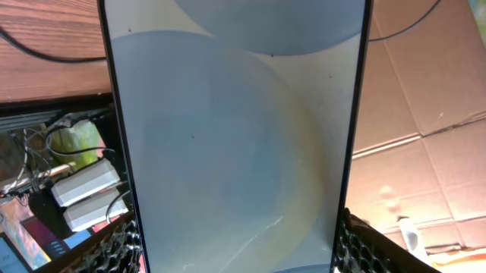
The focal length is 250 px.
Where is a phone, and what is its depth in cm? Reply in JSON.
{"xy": [237, 70], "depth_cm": 7.3}
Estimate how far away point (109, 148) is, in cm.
43.8
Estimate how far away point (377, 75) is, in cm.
77.9
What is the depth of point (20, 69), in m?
0.26
